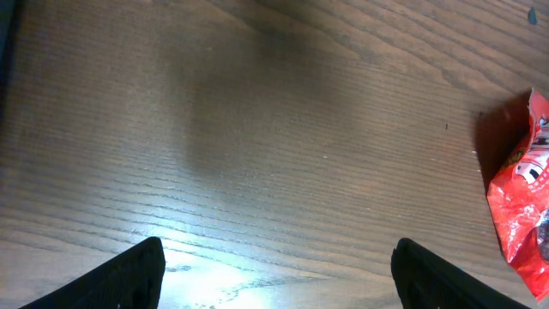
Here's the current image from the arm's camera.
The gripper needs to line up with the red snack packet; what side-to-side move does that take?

The left-right offset of the red snack packet with respect to the end effector is 0.212 m to the right.

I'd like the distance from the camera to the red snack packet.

The red snack packet is at a depth of 0.240 m.

